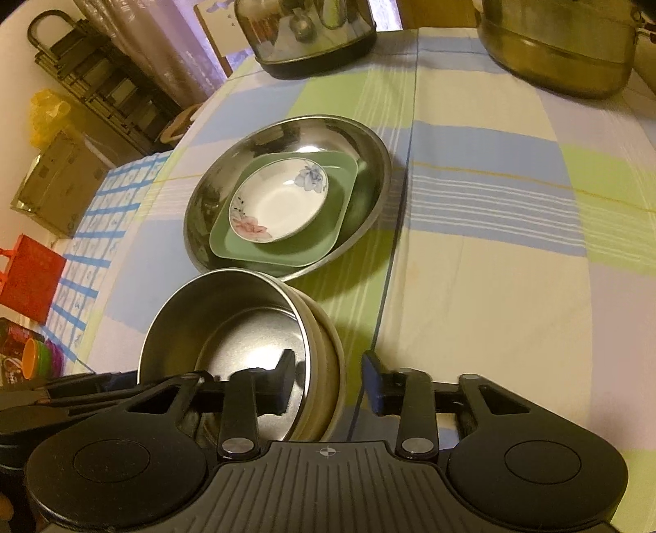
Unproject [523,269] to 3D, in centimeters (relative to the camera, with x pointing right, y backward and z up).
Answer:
(15.1, -20.3, 1.2)

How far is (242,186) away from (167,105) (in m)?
2.189

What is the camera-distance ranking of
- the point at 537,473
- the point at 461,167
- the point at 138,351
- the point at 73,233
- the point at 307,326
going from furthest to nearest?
the point at 73,233 → the point at 138,351 → the point at 461,167 → the point at 307,326 → the point at 537,473

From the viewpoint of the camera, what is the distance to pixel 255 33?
37.2 cm

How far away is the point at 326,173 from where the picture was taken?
29.3cm

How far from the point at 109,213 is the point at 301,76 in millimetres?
1057

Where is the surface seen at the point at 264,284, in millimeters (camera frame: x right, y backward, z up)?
(-31, -150, 0)

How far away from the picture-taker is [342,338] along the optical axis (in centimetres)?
23.0

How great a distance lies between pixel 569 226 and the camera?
0.200 meters

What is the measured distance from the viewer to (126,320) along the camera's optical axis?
0.313 metres

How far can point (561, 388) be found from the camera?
15.8cm

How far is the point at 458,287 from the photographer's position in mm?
216

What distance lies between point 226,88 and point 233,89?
2.8 centimetres

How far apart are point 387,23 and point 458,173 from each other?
0.453 m

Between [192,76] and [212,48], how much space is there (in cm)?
34.0

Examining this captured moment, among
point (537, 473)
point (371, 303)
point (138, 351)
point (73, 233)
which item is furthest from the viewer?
point (73, 233)

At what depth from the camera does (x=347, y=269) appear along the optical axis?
253 mm

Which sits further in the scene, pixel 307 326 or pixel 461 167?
pixel 461 167

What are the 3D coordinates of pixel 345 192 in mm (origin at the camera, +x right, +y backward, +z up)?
(17, -275, 85)

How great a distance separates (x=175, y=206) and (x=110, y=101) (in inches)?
76.50

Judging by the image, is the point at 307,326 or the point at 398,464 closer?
the point at 398,464

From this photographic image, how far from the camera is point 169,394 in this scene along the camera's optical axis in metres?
0.081

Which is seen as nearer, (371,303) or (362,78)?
(371,303)
